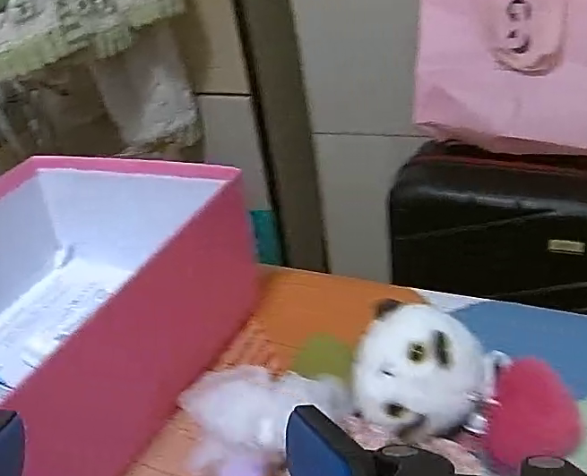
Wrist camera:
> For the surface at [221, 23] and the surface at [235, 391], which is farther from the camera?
The surface at [221, 23].
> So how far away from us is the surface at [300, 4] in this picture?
112 centimeters.
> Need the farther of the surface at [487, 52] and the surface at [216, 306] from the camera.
The surface at [487, 52].
